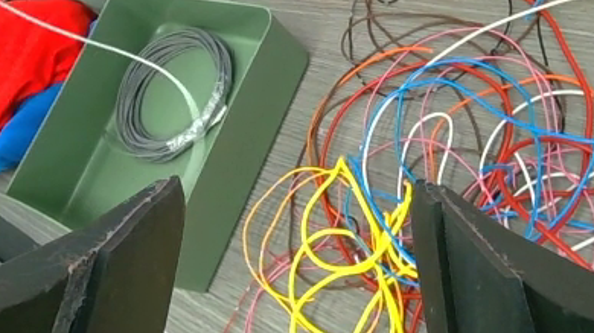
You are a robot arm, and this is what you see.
Which way should the gripper move sideways to bump into the grey coil @ (169,46), left or right, from the camera's view? Return JSON.
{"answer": "left"}
Dragging the grey coil @ (169,46) to the right in the image: away from the centre or toward the centre? Return JSON.
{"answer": "toward the centre"}
If the green tray @ (78,171) were dragged vertically to the bottom of the photo, would the bottom-left quarter contain it? Return JSON.
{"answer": "yes"}
